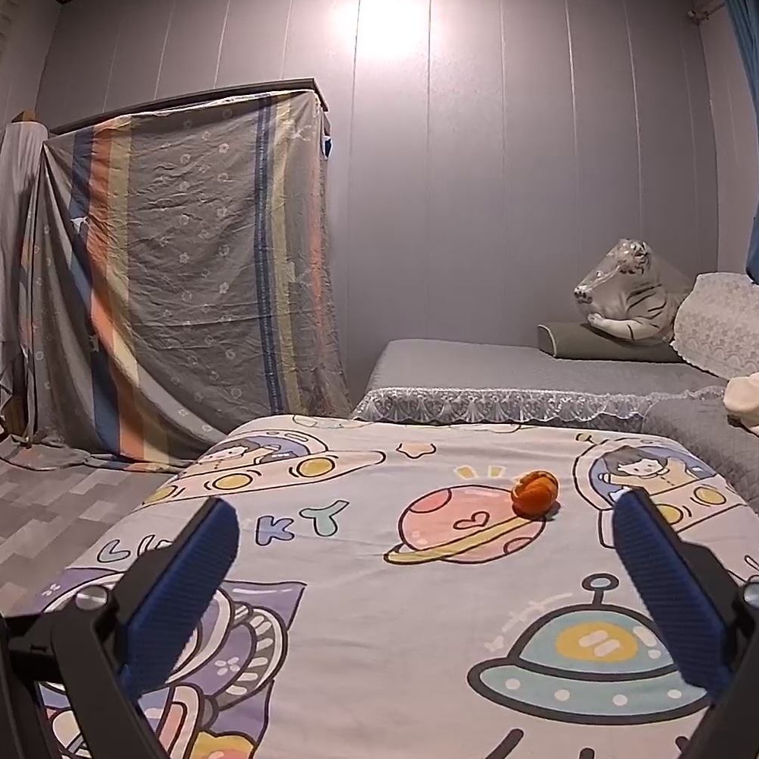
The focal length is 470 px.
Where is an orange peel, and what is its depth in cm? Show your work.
Pixel: (535, 494)
Edge pixels: (510, 494), (558, 494)
Size in the image = 558 - 510 = 48 px
Physical size ~ 5.2 cm
Distance from the camera = focal length * physical size / size in the image = 470 * 5.2 / 48 = 50.9 cm
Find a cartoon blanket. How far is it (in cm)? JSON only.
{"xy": [424, 649], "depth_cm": 28.1}
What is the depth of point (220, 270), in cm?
176.3
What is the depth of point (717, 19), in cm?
185.1
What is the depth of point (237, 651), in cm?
25.9
